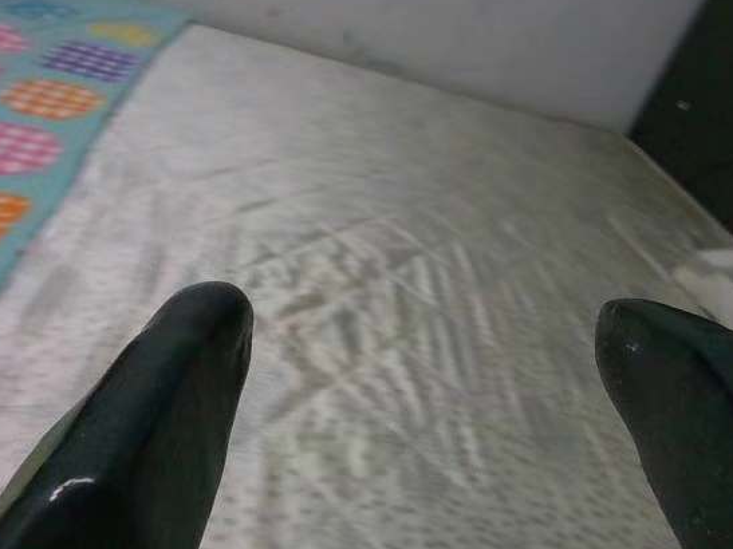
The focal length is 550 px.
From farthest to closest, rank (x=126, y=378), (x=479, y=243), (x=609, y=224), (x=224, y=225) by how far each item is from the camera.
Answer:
(x=609, y=224) > (x=479, y=243) > (x=224, y=225) > (x=126, y=378)

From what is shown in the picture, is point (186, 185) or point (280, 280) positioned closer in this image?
point (280, 280)

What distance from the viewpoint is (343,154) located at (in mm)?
951

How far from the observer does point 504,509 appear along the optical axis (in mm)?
472

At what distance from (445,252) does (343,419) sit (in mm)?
355

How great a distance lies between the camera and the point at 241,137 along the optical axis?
90.5 centimetres

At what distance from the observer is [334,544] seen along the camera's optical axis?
413 millimetres

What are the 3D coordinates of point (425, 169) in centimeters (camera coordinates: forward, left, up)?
(100.0, -10.9, 19.3)

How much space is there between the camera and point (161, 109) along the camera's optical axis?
905mm

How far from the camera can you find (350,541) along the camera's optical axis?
41.7 cm

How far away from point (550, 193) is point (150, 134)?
73.2cm

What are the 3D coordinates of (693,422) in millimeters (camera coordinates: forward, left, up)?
(71, -44, -20)

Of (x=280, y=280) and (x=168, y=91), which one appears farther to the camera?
(x=168, y=91)

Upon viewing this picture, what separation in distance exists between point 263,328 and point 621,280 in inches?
23.90

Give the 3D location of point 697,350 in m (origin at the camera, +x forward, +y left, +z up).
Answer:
(0.072, -0.045, -0.010)

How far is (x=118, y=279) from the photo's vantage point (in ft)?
1.900

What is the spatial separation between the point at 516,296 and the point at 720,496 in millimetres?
702

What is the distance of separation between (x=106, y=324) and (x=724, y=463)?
1.791 ft

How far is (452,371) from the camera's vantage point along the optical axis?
59.3cm

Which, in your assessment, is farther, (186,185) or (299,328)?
(186,185)

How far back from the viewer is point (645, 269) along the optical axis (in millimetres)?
935

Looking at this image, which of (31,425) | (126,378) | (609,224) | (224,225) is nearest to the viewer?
(126,378)

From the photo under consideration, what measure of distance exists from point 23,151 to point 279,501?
0.570 m
